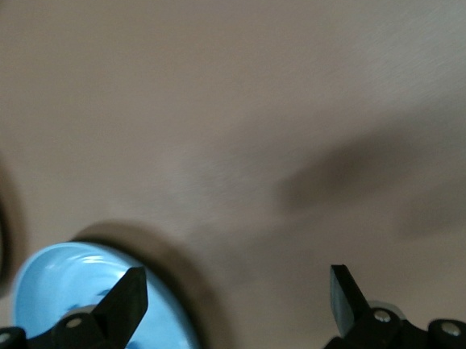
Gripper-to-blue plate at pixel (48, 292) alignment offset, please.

left: 17.4 centimetres, down: 7.2 centimetres

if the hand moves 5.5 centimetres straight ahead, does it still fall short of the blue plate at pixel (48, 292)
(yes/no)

yes

